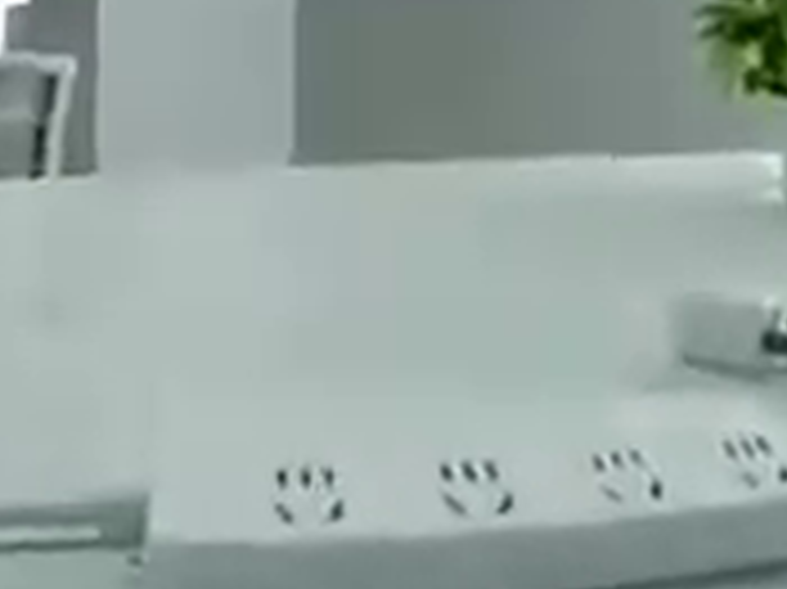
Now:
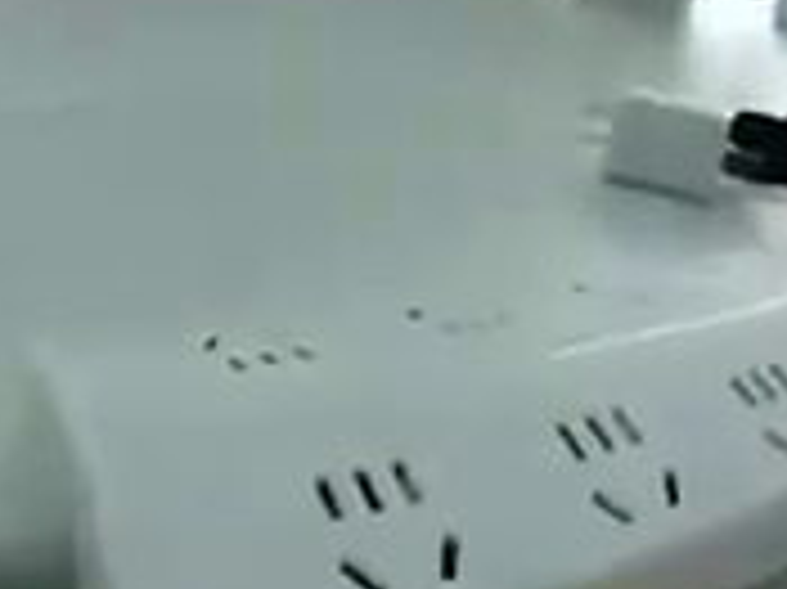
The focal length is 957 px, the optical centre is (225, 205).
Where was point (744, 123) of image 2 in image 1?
out of view
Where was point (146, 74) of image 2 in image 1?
[335, 280]
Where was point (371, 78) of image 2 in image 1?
[519, 286]
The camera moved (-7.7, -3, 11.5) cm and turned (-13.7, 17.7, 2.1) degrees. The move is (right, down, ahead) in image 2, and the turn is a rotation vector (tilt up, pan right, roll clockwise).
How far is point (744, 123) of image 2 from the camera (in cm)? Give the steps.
Same point in image 1: out of view, so can't triangulate
Depth by eye ≈ 37.6 cm
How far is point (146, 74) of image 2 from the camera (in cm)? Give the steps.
Same point in image 1: (335, 280)
Lens distortion: small
Corrected for the turn = (335, 280) rotated by (13.7, -17.7, -2.1) degrees = (33, 49)
Parallax in x = 33 − 146 = -113 px
Pixels from centre = 33 − 225 = -192 px
Depth = (focal length × move right − pixels from centre × move ahead) / parallax = (957 × (-7.7) − (-192) × 11.5) / (-113) = (-7368.9 − (-2208)) / (-113) = -5160.9 / (-113) = 45.7 cm
